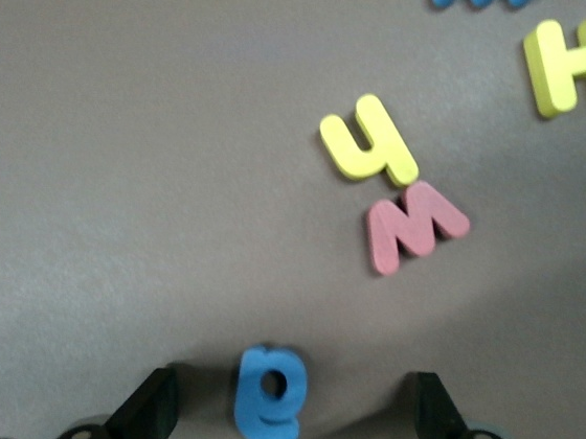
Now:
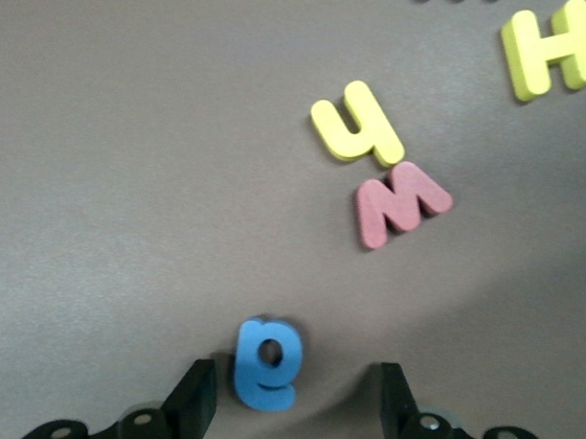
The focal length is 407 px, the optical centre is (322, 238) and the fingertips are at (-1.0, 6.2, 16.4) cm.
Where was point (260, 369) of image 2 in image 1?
[263, 402]
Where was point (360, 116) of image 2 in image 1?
[372, 133]
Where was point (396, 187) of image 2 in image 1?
[409, 209]
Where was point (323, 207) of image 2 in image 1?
[331, 229]
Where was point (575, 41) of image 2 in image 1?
out of view
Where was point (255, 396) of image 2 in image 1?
[257, 431]
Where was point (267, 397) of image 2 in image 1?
[269, 432]
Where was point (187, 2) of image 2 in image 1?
[190, 9]
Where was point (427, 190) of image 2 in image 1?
[443, 213]
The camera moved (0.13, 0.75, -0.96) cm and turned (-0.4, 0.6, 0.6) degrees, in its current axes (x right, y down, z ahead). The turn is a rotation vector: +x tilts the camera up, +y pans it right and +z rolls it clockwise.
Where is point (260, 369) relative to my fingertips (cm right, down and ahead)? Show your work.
In image 1: (263, 402)
Lens distortion: small
Without the rotation = (263, 402) rotated by (0.4, -0.6, -0.6) degrees = (261, 400)
Disparity in y = 400 - 369 = 31 px
Pixels from centre = 400 - 238 = 162 px
Depth = (focal length * move down - pixels from centre * move ahead) / disparity = (407 * 0.75 - 162 * (-0.96)) / 31 = (305.25 - (-155.52)) / 31 = 460.77 / 31 = 14.9 cm
Right of the camera = (x - centre x) * depth / focal length = (260 - 322) * 14.9 / 407 = -2.3 cm
Down from the camera = (y - centre y) * depth / focal length = (369 - 238) * 14.9 / 407 = 4.8 cm
From the fingertips = (right, down, depth) - fingertips = (-2.3, 4.8, 14.9) - (-1.0, 6.2, 16.4) = (-1.3, -1.4, -1.5) cm
If I closed now, would that point be between the fingertips? maybe
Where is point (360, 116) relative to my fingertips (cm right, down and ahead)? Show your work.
In image 1: (372, 133)
Lens distortion: small
Without the rotation = (372, 133) rotated by (0.4, -0.6, -0.6) degrees = (367, 130)
Disparity in y = 130 - 116 = 14 px
Pixels from centre = 130 - 238 = -108 px
Depth = (focal length * move down - pixels from centre * move ahead) / disparity = (407 * 0.75 - (-108) * (-0.96)) / 14 = (305.25 - 103.68) / 14 = 201.57 / 14 = 14.4 cm
Right of the camera = (x - centre x) * depth / focal length = (360 - 322) * 14.4 / 407 = 1.3 cm
Down from the camera = (y - centre y) * depth / focal length = (116 - 238) * 14.4 / 407 = -4.3 cm
From the fingertips = (right, down, depth) - fingertips = (1.3, -4.3, 14.4) - (-1.0, 6.2, 16.4) = (2.3, -10.5, -2.0) cm
If I closed now, would that point be between the fingertips? no
